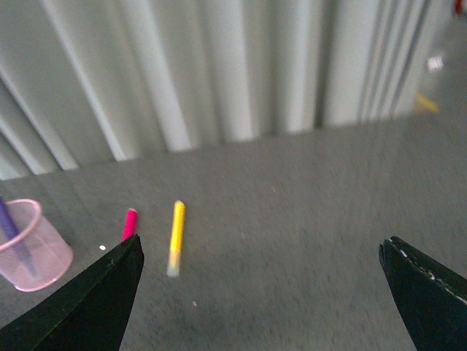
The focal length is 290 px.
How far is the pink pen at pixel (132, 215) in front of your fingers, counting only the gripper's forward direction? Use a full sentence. Measured along the approach axis, the fingertips are short of the pink pen at pixel (132, 215) by 31.2 cm.
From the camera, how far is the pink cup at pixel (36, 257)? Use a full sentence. The distance between the camera and the pink cup at pixel (36, 257) comes out to 36.8 cm.
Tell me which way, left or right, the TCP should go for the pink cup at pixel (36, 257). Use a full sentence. From the hand's current position, the pink cup at pixel (36, 257) is to the left.
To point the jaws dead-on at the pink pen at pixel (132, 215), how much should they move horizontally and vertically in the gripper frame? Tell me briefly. Go 17.8 cm to the left and 22.5 cm down.
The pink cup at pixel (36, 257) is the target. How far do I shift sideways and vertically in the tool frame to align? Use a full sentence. Move the gripper 26.1 cm to the left and 20.2 cm down.
